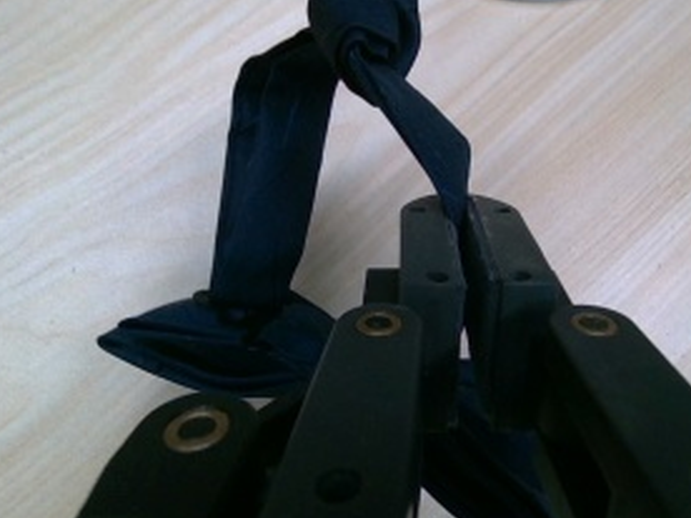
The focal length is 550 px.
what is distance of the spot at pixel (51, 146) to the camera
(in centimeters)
18.0 cm

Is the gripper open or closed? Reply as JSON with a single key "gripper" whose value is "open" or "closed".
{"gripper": "closed"}

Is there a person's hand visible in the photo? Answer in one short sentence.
No, there is no hand in view.

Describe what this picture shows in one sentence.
A black gripper is pinching part of a knotted dark navy fabric strip above a pale wood-grain surface.

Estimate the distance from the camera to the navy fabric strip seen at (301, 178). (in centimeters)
14.7 cm

